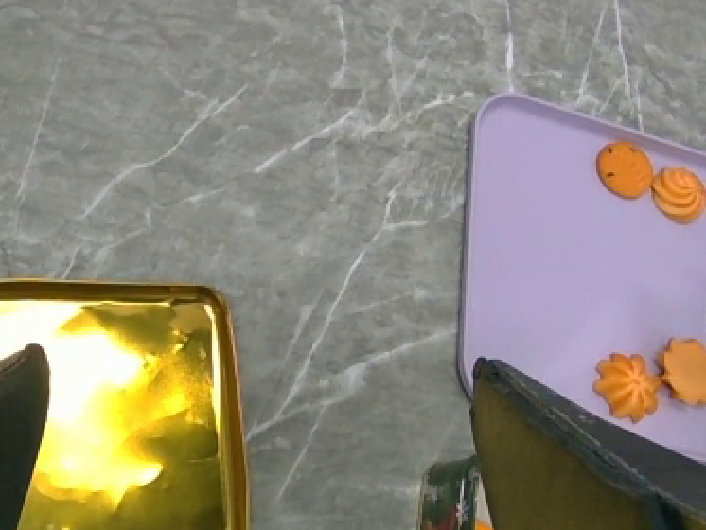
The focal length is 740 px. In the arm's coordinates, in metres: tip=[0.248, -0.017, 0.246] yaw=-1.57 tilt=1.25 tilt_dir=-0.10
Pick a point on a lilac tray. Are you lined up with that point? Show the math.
Lilac tray: pixel (555, 260)
Spot straight below the gripper: (130, 477)
Offset right in the picture: about 0.254 m
Offset up in the picture: about 0.144 m
Picture right, in the arm's axes = (cos(yaw), sin(yaw)) = (cos(-1.57), sin(-1.57)) = (0.001, -1.000)
Picture up, in the arm's axes = (-sin(yaw), cos(yaw)) = (1.000, 0.001)
Move = offset right * picture right + offset up * picture up = 0.254 * (0.001, -1.000) + 0.144 * (1.000, 0.001) = (0.144, -0.254) m
Goal = tip + move = (0.248, -0.017) + (0.144, -0.254) = (0.392, -0.271) m
Distance to move = sqrt(0.144^2 + (-0.254)^2) = 0.292 m
Lined up (within 0.02 m)? 0.292 >= 0.02, so no
